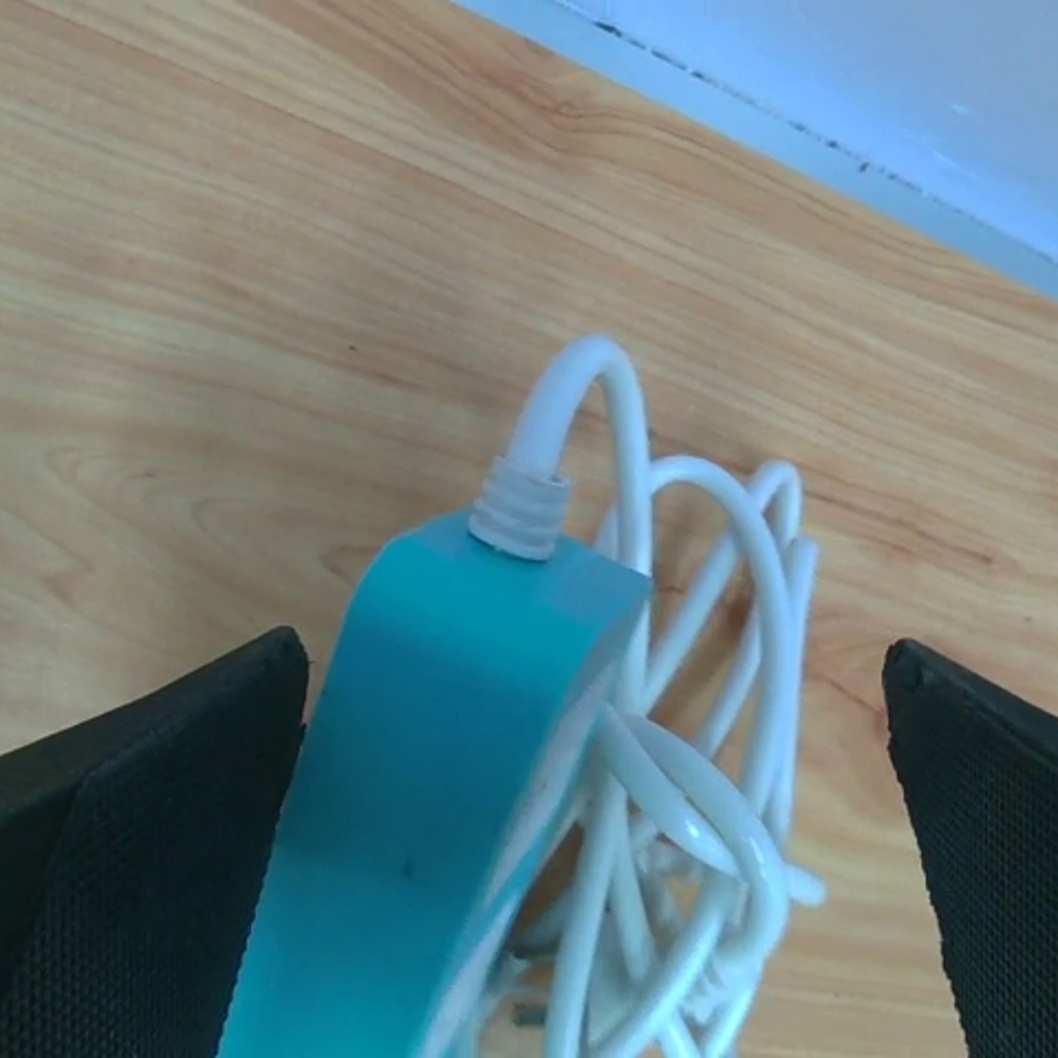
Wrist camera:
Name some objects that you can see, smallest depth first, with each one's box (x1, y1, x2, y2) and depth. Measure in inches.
teal power strip: [218, 514, 650, 1058]; 4.6 in
white power cable: [469, 335, 827, 1058]; 7.7 in

